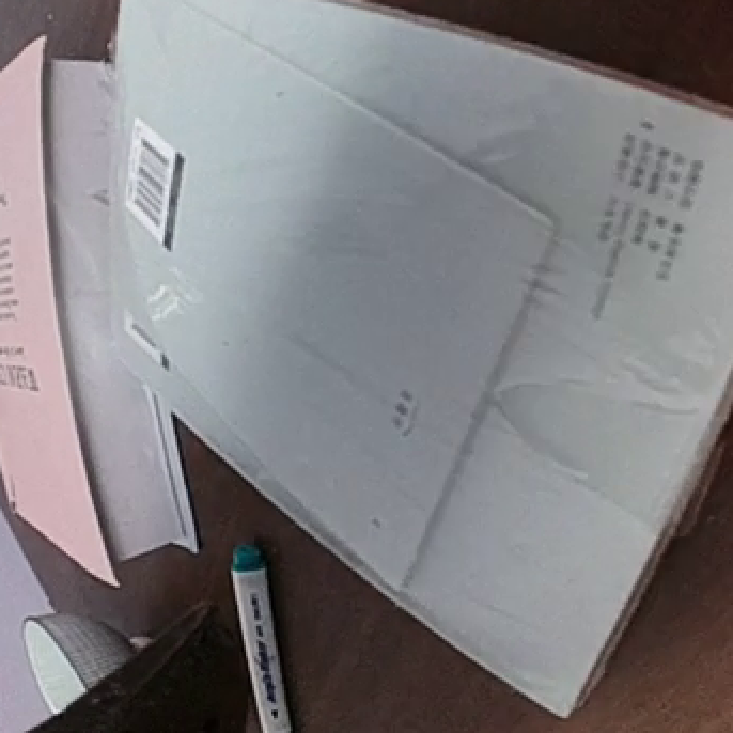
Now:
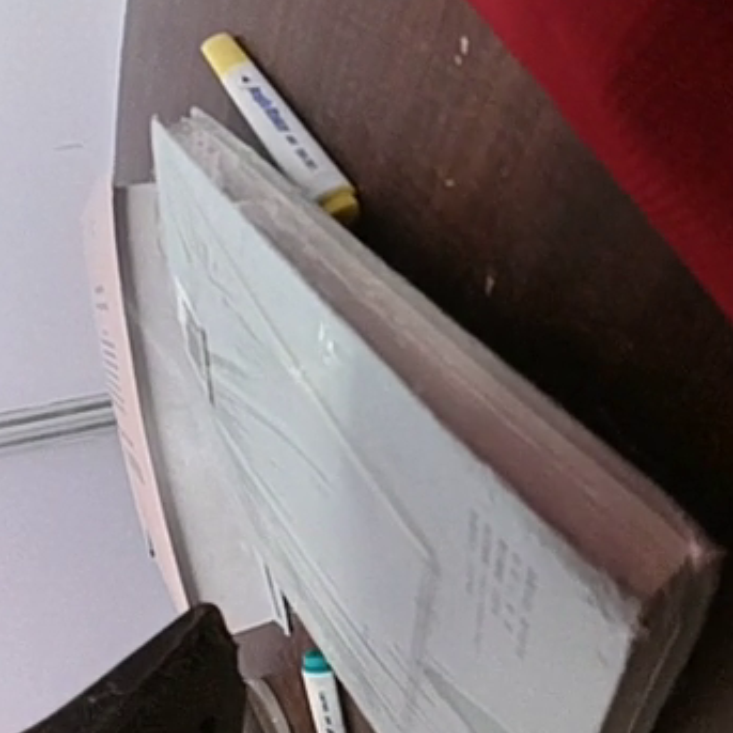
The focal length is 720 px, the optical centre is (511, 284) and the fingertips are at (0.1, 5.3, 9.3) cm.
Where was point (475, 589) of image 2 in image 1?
[614, 226]
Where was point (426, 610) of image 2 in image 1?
[530, 295]
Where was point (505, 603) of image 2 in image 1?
[655, 220]
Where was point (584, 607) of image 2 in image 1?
out of view
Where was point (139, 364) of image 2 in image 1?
[54, 243]
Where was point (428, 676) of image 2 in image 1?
[497, 406]
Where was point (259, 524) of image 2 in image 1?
[230, 358]
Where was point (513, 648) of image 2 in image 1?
[655, 270]
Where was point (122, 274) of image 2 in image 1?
[45, 150]
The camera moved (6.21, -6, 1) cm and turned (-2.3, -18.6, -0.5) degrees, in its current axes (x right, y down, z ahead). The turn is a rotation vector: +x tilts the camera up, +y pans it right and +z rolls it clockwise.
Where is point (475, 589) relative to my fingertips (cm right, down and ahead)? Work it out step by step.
Same point in image 1: (614, 226)
Lens distortion: significant, but it mostly cancels in the depth
Without the rotation = (614, 226) rotated by (2.3, 18.6, 0.5) degrees = (876, 191)
Parallax in x = 876 - 475 = 401 px
Pixels from centre = 876 - 511 = 365 px
Depth = (focal length · move right - pixels from centre · move ahead) / parallax = (720 · 6.21 - 365 · 1) / 401 = (4471.2 - 365) / 401 = 4106.2 / 401 = 10.2 cm
Right of the camera ≈ -0.5 cm
Down from the camera ≈ 4.6 cm
From the fingertips = (right, down, depth) - fingertips = (-0.5, 4.6, 10.2) - (0.1, 5.3, 9.3) = (-0.6, -0.7, 0.9) cm
Between the fingers? maybe
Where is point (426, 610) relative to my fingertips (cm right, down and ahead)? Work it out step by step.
Same point in image 1: (530, 295)
Lens distortion: significant, but it mostly cancels in the depth
Without the rotation = (530, 295) rotated by (2.3, 18.6, 0.5) degrees = (775, 267)
Parallax in x = 775 - 426 = 349 px
Pixels from centre = 775 - 511 = 264 px
Depth = (focal length · move right - pixels from centre · move ahead) / parallax = (720 · 6.21 - 264 · 1) / 349 = (4471.2 - 264) / 349 = 4207.2 / 349 = 12.1 cm
Right of the camera ≈ -1.5 cm
Down from the camera ≈ 5.9 cm
From the fingertips = (right, down, depth) - fingertips = (-1.5, 5.9, 12.1) - (0.1, 5.3, 9.3) = (-1.6, 0.6, 2.8) cm
Between the fingers? no
